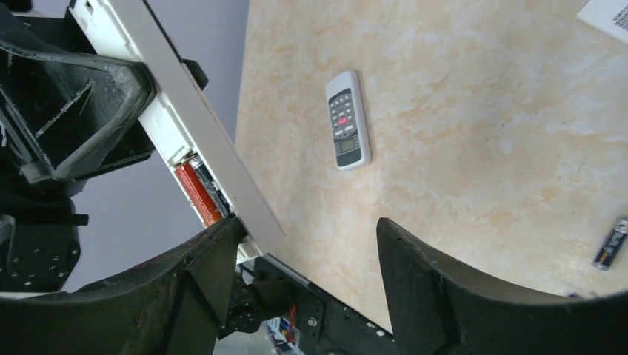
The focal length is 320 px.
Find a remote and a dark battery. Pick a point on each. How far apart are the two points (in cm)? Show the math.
Remote: at (349, 133), depth ~ 43.0 cm
Dark battery: at (197, 164), depth ~ 14.9 cm
Offset across the image ~ 11.6 cm
Depth offset = 43.0 - 14.9 = 28.1 cm
Straight-line distance = sqrt(offset across the image**2 + depth offset**2) = sqrt(11.6**2 + 28.1**2) = 30.4 cm
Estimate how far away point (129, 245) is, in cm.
66.6
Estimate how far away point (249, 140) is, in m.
0.664
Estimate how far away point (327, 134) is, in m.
0.488
